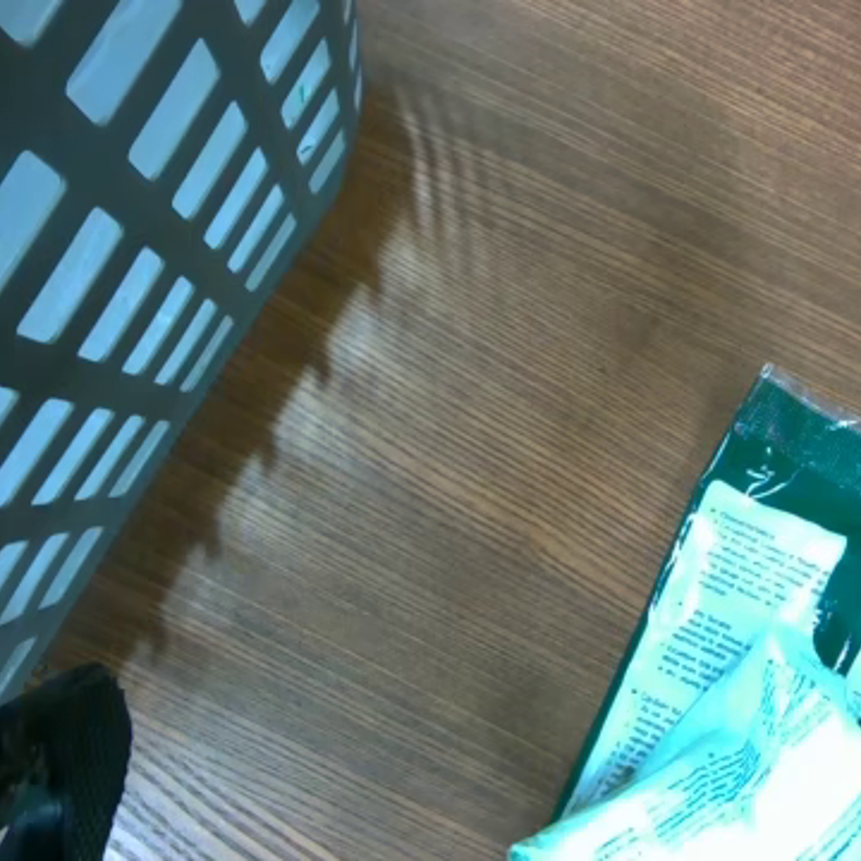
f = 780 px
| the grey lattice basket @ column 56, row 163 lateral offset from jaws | Left: 7.4 centimetres. |
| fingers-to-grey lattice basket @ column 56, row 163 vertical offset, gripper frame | Up: 5.7 centimetres. |
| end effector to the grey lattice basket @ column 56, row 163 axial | 5.5 centimetres. |
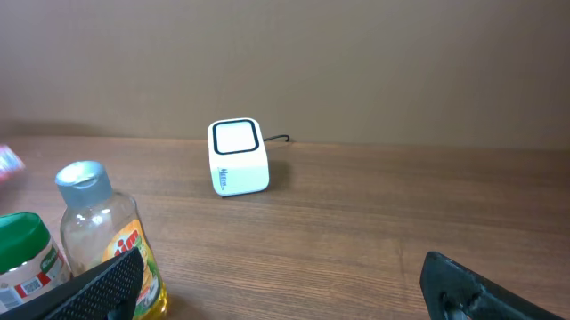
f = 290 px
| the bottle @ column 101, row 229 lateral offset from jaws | Left: 13.5 centimetres. |
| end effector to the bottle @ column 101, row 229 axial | 10.0 centimetres. |
